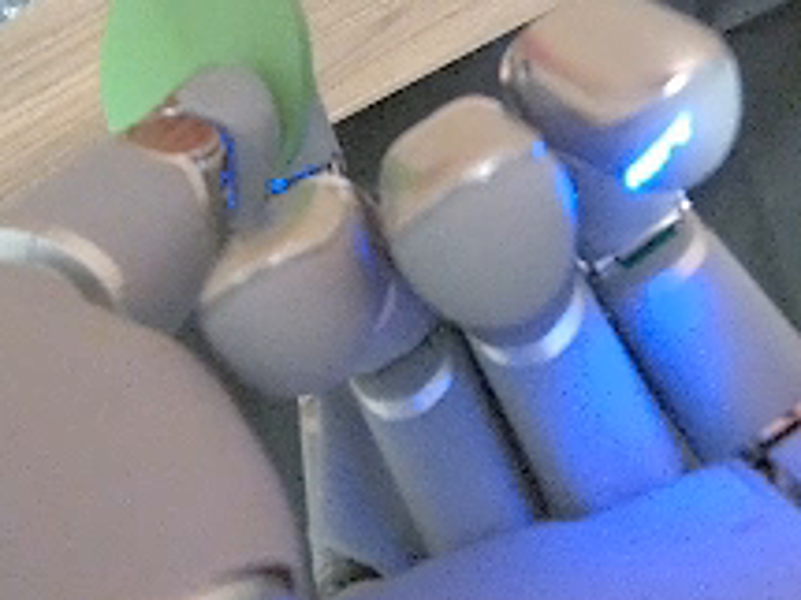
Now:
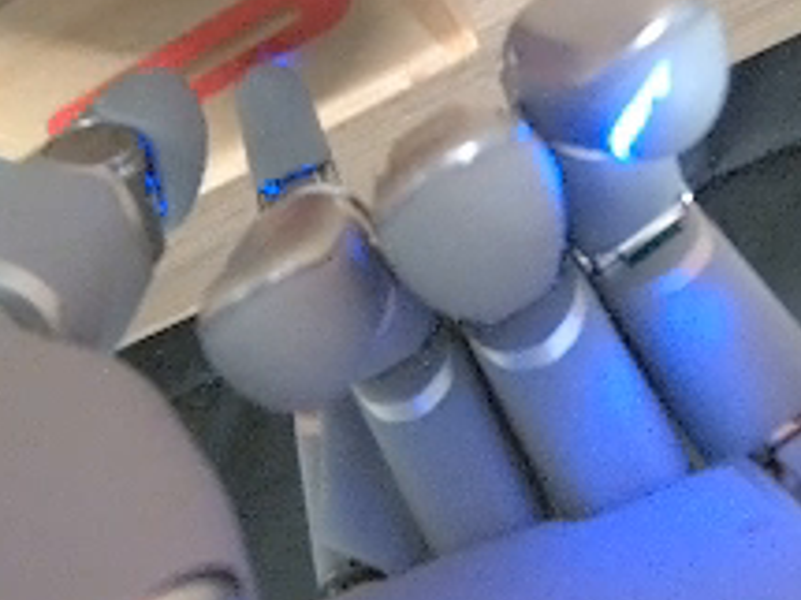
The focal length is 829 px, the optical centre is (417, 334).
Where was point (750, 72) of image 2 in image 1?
out of view
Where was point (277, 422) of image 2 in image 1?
hidden
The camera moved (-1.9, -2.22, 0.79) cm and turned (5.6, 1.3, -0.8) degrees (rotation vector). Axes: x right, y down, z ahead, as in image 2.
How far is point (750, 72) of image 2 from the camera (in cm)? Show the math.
Same point in image 1: out of view, so can't triangulate
Depth ~ 48.5 cm
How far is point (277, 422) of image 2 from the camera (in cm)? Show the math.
Same point in image 1: hidden, so can't triangulate
Depth ~ 59.5 cm
